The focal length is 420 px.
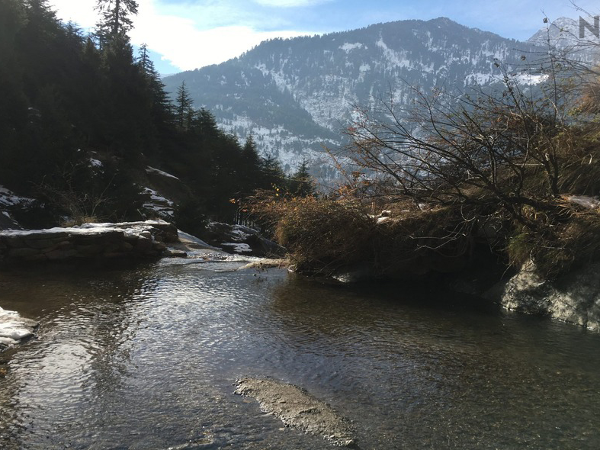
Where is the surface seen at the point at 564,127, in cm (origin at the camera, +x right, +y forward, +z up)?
(411, 635, 151)

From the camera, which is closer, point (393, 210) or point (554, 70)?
point (554, 70)

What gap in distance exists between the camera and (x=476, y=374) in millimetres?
3722

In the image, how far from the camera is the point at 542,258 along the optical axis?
5907 millimetres

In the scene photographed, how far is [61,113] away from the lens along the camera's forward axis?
21.3 metres

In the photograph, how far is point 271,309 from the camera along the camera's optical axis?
599cm

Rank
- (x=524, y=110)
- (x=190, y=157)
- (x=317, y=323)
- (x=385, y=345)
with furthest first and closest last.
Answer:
(x=190, y=157) → (x=524, y=110) → (x=317, y=323) → (x=385, y=345)

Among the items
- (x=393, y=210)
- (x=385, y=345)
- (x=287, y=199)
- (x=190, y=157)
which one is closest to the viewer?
(x=385, y=345)

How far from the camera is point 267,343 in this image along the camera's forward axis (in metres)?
4.52

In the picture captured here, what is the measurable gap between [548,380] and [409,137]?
3.72m

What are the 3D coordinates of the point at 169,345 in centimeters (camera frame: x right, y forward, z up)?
(-131, 435, -122)

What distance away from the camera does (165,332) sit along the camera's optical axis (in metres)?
4.77

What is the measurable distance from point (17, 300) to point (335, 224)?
208 inches

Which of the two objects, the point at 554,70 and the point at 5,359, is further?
the point at 554,70

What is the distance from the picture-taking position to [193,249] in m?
13.4

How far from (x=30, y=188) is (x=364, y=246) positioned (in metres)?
14.4

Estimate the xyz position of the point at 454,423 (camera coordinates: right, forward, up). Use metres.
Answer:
(1.07, 2.88, -1.38)

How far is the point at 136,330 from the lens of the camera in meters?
4.79

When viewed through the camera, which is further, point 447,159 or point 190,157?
point 190,157

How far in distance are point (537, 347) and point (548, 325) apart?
1.07m

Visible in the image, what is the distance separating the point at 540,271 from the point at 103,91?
3200 cm

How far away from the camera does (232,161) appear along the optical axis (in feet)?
140

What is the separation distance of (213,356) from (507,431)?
2.59m
